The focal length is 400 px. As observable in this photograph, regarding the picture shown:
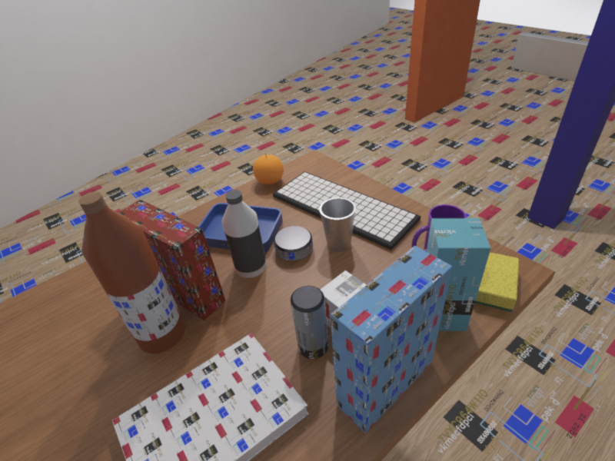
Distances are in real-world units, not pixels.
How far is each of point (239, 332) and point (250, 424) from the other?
7.42 inches

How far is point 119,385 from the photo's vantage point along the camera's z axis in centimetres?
67.1

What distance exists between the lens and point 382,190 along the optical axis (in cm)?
104.1

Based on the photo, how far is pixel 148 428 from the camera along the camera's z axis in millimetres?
583

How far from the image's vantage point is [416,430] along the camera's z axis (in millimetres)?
1274

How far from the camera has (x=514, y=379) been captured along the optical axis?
1.376 m

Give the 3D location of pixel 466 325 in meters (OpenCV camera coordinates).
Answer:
(0.273, 0.163, 0.685)

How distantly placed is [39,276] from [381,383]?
2024mm

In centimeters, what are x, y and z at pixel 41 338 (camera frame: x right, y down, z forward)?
(-50.8, 20.6, 76.0)

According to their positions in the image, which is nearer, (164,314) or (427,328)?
(427,328)

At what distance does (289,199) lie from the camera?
1.019 meters

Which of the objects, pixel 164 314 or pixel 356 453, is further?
pixel 164 314

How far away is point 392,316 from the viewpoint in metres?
0.460

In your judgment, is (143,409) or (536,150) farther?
(536,150)

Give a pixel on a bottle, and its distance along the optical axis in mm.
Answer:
(243, 237), 766 mm

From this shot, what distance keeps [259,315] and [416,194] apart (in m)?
1.675

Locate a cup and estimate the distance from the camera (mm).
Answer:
(337,227), 818 mm

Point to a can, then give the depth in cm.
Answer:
[310, 321], 60.8 cm

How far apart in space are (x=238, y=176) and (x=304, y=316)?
204.3 cm

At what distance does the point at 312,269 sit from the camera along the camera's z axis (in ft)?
2.763
